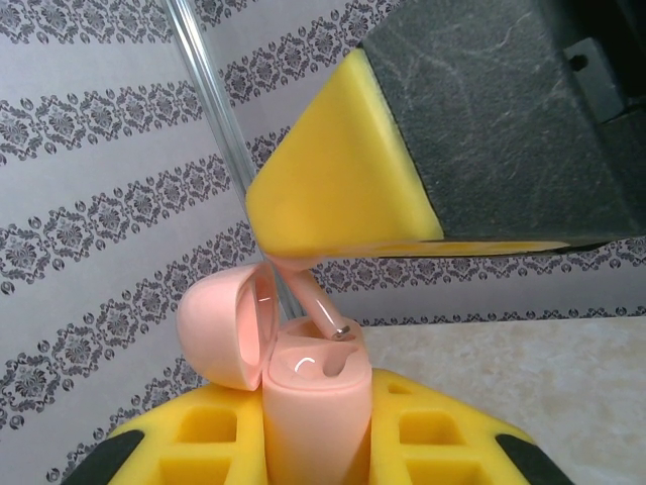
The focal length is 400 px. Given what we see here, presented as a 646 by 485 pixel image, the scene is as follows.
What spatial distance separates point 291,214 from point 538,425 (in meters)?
0.46

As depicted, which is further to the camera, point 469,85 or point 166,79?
point 166,79

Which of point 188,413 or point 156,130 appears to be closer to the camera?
point 188,413

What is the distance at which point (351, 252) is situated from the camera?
0.08 m

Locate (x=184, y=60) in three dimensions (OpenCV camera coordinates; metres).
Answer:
(-0.234, -0.329, 0.699)

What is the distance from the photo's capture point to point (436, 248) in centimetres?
7.3

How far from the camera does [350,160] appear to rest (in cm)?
6.8

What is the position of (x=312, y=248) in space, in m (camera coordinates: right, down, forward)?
(-0.001, 0.000, 0.076)

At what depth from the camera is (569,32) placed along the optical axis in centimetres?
7.7

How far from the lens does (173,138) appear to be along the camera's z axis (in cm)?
66.1

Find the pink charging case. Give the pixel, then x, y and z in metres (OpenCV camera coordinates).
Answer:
(313, 404), at (0.000, 0.027, 0.068)

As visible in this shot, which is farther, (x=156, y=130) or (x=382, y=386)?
(x=156, y=130)

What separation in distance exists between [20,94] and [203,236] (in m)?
0.32

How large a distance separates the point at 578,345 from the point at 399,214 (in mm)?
552

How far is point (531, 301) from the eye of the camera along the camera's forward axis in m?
0.63

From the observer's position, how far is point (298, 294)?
9.0 cm

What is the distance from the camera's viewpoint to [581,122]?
0.06m

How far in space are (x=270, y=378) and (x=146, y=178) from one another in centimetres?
60.6
